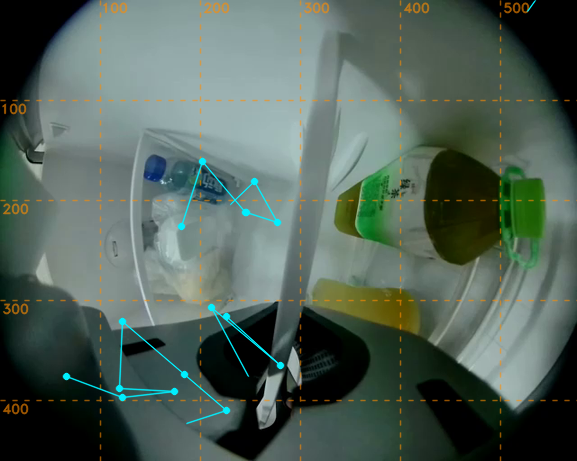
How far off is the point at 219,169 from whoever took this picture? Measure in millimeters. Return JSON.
{"answer_mm": 263}
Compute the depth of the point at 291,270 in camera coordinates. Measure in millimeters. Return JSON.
{"answer_mm": 65}
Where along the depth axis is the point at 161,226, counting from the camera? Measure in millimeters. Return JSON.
{"answer_mm": 183}
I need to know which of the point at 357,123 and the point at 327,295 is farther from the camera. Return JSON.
{"answer": "point at 327,295"}
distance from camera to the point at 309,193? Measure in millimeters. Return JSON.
{"answer_mm": 60}
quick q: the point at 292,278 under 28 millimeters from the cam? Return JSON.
{"answer": false}
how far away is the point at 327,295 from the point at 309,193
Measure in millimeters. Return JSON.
{"answer_mm": 141}
